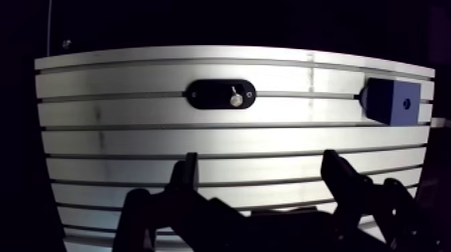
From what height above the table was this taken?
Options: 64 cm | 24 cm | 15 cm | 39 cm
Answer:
39 cm
